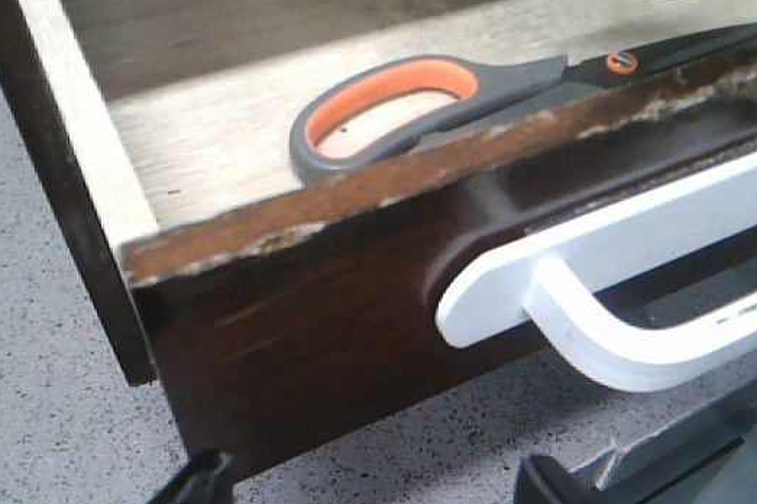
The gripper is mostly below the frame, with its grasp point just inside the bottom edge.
Question: How far should the hand move laterally to line up with the scissors @ x=481, y=96?
A: right by 4 cm
B: left by 4 cm
Answer: A

Question: Relative to my gripper, is the drawer @ x=278, y=299 on the left or the right?
A: right
B: left
Answer: B

Question: I want to know how far the drawer @ x=278, y=299 is from the camera.
A: 41 cm
B: 12 cm
C: 18 cm
D: 27 cm
Answer: B

Question: For this image, determine the depth of the scissors @ x=481, y=96.
A: 26 cm
B: 39 cm
C: 18 cm
D: 12 cm
Answer: A

